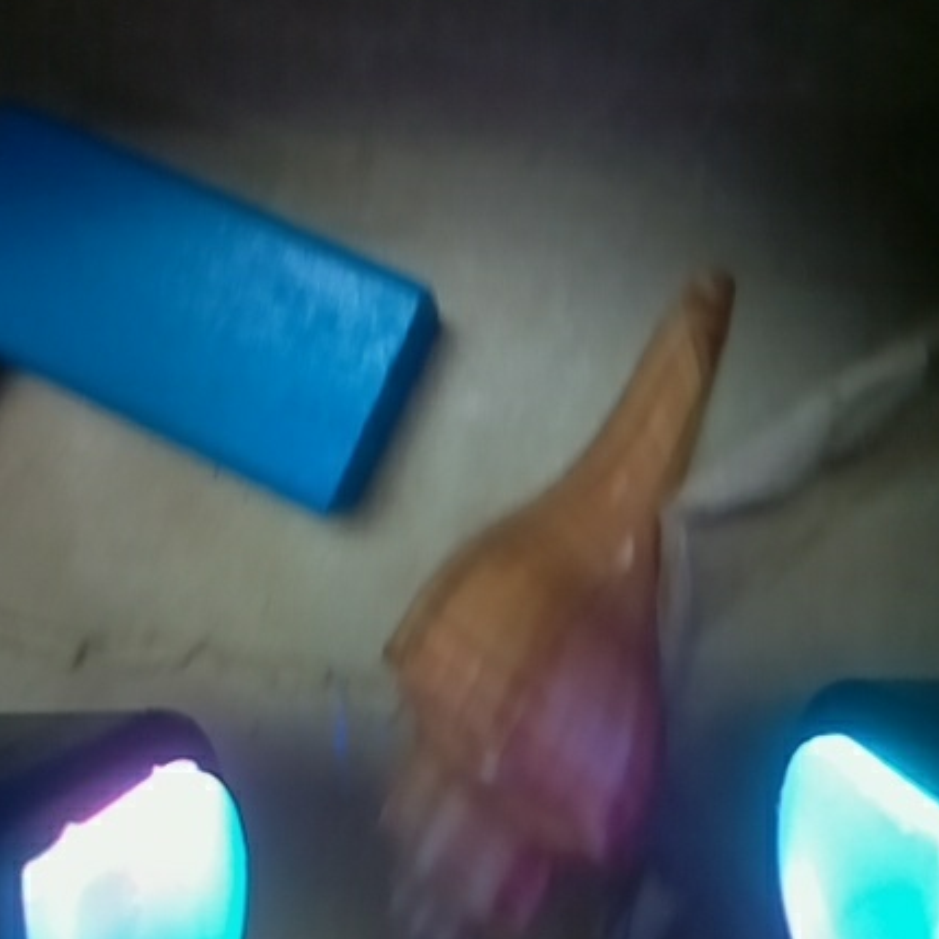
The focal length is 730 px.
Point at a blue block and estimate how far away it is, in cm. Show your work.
Position in the image: (117, 279)
Opposite edges: (121, 413), (225, 196)
Size in pixels = √((225 − 121)² + (413 − 196)²) = 241 px
Physical size ≈ 2.9 cm
Depth = focal length × physical size / size in pixels = 730 × 2.9 / 241 = 8.8 cm
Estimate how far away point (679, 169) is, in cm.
9.5
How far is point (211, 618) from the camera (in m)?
0.102
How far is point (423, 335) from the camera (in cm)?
9.3
